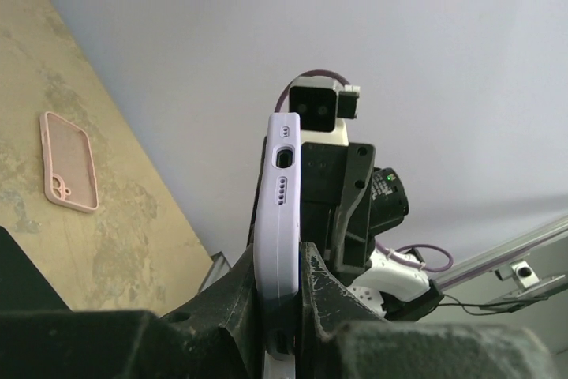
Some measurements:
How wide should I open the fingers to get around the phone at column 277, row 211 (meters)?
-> 0.013 metres
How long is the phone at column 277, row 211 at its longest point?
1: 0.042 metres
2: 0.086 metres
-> 2: 0.086 metres
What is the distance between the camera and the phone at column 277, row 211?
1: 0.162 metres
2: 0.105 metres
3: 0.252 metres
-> 2: 0.105 metres
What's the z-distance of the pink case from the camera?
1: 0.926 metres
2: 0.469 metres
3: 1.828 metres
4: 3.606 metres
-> 2: 0.469 metres
